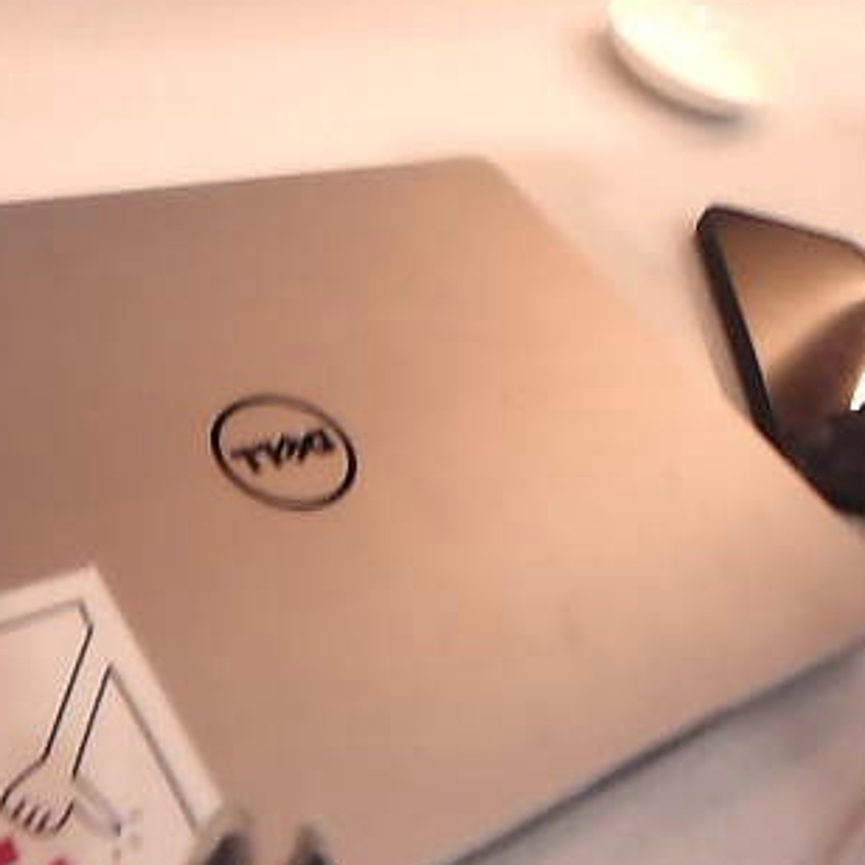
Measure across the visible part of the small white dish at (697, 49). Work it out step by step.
Real size ≈ 9.5 cm
Edge pixels: (604, 11), (765, 92)
Size in pixels = √((765 - 604)² + (92 - 11)²) = 180 px
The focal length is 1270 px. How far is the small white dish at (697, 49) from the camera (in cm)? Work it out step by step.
Depth = focal length · real size / size in pixels = 1270 · 9.5 / 180 = 67.0 cm
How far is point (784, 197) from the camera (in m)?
0.59
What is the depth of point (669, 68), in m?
0.64
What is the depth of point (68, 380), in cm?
33.3
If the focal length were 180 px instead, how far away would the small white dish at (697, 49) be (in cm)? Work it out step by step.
Depth = focal length · real size / size in pixels = 180 · 9.5 / 180 = 9.5 cm
